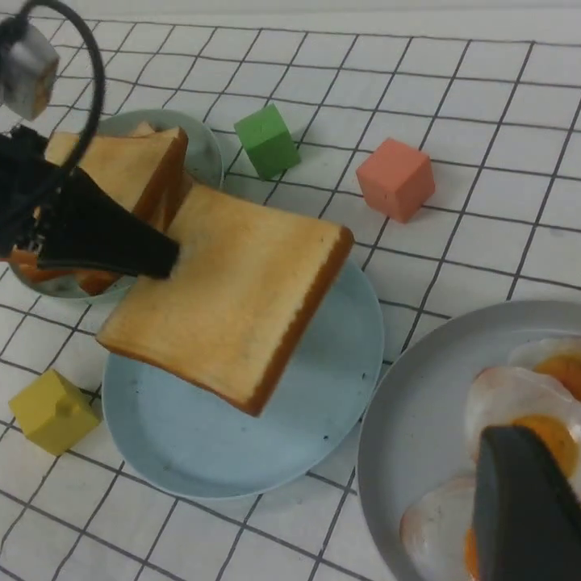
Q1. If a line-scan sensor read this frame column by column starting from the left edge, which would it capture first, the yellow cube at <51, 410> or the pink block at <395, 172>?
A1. the yellow cube

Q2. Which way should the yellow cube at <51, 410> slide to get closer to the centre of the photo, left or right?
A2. right

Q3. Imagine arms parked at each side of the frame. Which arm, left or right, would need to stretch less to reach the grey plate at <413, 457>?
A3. right

